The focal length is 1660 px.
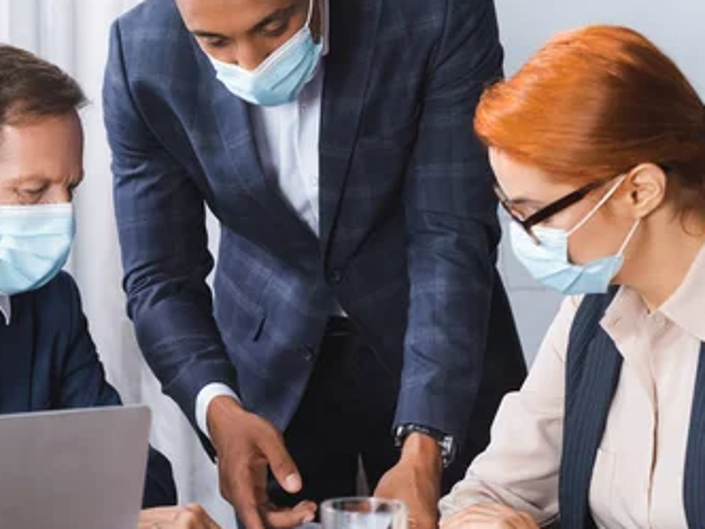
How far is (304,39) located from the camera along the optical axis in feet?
7.16

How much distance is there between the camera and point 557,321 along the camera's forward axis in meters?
2.07

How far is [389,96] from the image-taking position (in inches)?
93.0

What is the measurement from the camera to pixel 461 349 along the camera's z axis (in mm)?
2278

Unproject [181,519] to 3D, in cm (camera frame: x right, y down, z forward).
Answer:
(-18, 26, 170)

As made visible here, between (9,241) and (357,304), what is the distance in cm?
62

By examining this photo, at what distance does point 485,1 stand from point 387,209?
1.09 feet

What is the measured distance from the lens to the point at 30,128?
1.99m

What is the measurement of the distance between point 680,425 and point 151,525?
1.96ft

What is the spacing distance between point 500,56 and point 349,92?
26cm

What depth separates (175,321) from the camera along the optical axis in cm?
237

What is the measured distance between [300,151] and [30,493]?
3.60 ft

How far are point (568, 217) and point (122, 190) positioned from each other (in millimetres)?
841

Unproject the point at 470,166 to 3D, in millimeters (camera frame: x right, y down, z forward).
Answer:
(166, -138, 2358)

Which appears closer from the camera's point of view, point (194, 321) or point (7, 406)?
point (7, 406)

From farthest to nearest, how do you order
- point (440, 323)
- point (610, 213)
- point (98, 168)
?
1. point (98, 168)
2. point (440, 323)
3. point (610, 213)

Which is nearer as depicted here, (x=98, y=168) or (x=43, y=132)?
(x=43, y=132)

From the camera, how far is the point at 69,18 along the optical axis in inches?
136

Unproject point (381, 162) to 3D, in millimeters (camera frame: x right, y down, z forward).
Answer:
(41, -145, 2375)

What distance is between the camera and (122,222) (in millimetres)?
2473

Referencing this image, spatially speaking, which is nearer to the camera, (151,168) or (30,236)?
(30,236)

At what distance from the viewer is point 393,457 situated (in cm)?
251

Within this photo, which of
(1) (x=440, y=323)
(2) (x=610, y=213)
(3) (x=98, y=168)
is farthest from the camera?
(3) (x=98, y=168)
